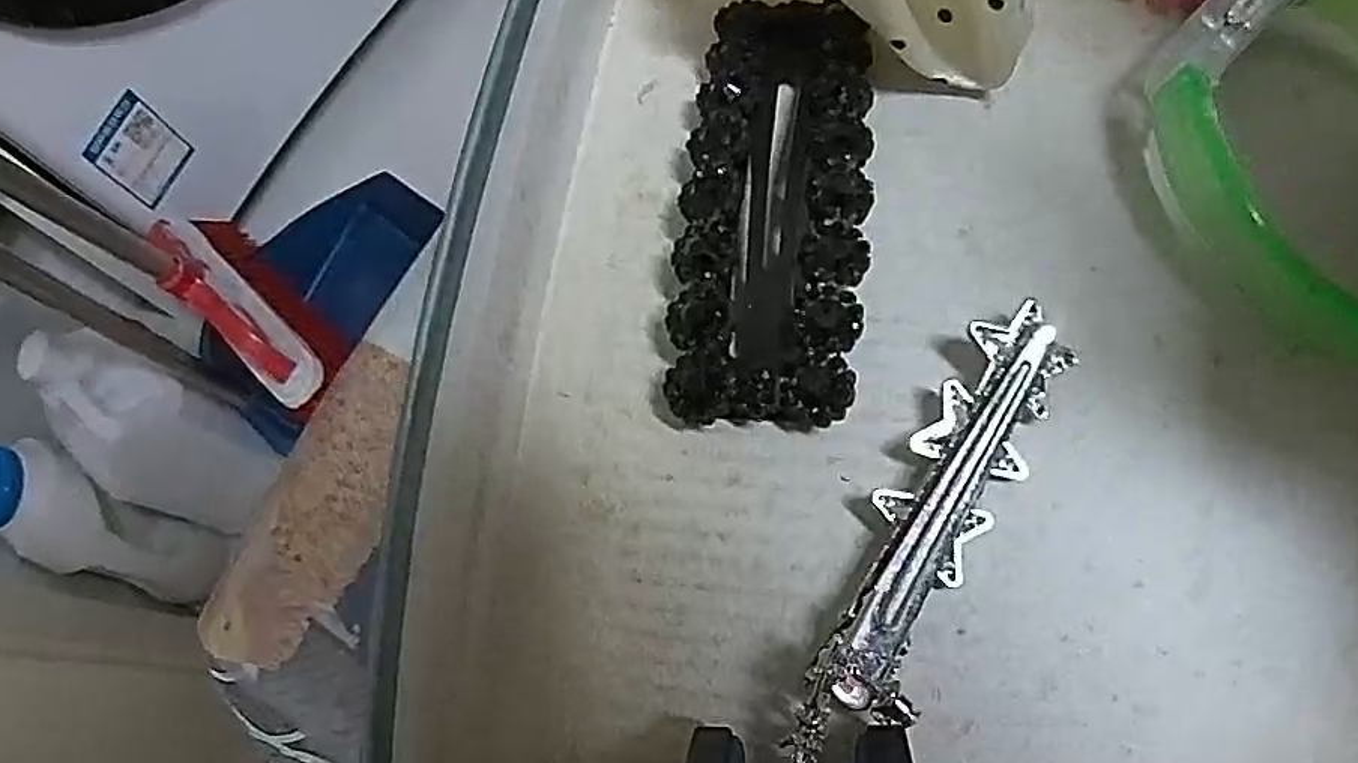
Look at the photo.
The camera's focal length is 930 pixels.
Question: Pushed sideways the long way to the frame's border, which border does the white tray at pixel (x=1348, y=673) hit, left or right?
(A) left
(B) right
Answer: (A)

Question: To set a sponge in the same half of the image as the part of the white tray at pixel (x=1348, y=673), should the robot put it in the left or right half?
(A) right
(B) left
Answer: (A)

